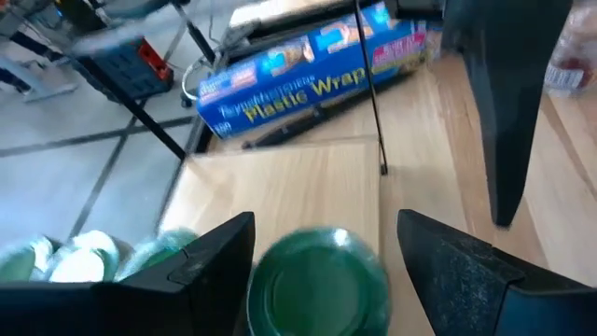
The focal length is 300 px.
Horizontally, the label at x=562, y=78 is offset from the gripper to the right.
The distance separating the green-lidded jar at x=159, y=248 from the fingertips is 7 centimeters.
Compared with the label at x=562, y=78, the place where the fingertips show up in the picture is lower.
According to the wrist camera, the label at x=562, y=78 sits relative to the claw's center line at 4 centimeters up.
